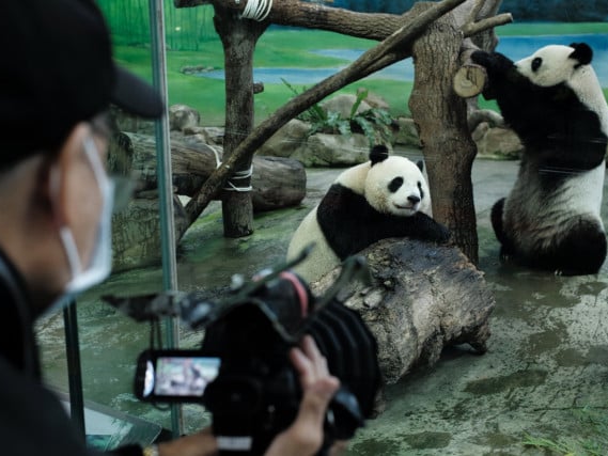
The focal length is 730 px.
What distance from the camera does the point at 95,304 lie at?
232 centimetres

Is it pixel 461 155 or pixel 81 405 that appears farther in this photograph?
pixel 461 155

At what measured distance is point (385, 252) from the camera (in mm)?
3289

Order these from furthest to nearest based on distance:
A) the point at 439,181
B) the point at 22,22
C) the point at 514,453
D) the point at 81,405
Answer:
the point at 439,181, the point at 514,453, the point at 81,405, the point at 22,22

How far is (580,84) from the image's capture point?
3375 millimetres

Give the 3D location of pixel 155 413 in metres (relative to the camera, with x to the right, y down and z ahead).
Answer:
(-0.55, 0.69, 2.71)

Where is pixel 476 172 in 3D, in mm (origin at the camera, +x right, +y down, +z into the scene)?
(801, -259, 3364)

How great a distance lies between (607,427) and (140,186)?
6.94 feet

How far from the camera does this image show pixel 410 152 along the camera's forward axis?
3.26m

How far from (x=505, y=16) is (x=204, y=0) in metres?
1.31

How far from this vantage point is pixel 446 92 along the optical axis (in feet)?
10.6

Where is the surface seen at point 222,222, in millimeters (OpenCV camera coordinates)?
(-376, -25, 3366)

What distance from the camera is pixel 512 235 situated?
3767 mm

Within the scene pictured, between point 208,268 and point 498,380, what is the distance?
1.42 m

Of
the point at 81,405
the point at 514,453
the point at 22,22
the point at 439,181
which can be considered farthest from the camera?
the point at 439,181

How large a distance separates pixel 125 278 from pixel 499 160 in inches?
73.8

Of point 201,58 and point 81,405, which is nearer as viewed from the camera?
point 81,405

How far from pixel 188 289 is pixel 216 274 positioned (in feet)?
0.50

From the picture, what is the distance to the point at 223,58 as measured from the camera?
3141 mm

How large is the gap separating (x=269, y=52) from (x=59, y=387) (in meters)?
1.60

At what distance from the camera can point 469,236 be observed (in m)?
3.51

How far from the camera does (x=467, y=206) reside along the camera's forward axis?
11.3 ft
